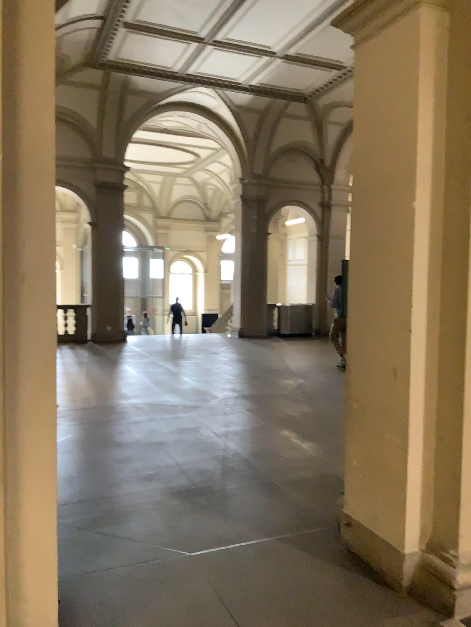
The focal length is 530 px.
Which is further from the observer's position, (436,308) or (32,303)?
(436,308)

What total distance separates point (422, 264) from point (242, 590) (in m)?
1.96

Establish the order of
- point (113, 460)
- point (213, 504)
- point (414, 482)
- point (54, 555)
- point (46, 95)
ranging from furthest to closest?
1. point (113, 460)
2. point (213, 504)
3. point (414, 482)
4. point (54, 555)
5. point (46, 95)

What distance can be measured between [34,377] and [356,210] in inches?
80.0

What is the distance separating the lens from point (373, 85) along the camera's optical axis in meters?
2.97

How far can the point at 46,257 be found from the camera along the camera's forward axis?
6.51 feet

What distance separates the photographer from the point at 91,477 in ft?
14.0

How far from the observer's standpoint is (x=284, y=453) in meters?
4.95

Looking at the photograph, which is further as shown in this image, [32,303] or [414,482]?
[414,482]

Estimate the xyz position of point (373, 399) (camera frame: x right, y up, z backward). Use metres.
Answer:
(0.79, -0.53, -2.98)

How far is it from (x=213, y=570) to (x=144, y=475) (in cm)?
154

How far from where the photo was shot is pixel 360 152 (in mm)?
3051

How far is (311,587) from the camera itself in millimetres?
2801

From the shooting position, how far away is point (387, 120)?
2.84 meters

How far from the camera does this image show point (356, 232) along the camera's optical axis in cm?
311

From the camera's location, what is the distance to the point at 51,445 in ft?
6.63

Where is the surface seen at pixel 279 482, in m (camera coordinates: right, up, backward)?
(0.36, -1.42, -4.24)

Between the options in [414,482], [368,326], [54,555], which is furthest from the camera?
[368,326]

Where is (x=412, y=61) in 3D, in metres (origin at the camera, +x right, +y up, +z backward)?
(0.90, 1.25, -2.66)

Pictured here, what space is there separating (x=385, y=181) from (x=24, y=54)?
6.12 feet

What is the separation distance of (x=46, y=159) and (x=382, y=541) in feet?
8.44

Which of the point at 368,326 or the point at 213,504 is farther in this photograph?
the point at 213,504

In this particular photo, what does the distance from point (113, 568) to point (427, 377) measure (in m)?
2.03
